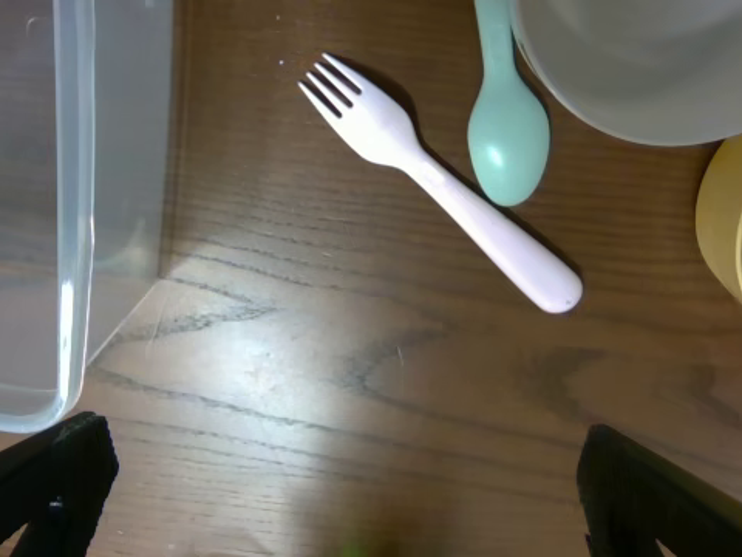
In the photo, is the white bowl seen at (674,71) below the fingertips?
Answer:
no
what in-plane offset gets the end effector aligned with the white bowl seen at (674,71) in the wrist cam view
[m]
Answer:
right by 0.135 m, up by 0.063 m
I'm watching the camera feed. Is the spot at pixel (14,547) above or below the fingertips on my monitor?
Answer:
below
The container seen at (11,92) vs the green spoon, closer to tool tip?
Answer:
the green spoon
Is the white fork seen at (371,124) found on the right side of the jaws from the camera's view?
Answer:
yes
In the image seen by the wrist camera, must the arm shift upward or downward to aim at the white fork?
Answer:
up
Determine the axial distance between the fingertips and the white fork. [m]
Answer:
0.143 m
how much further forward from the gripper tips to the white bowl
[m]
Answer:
0.146 m
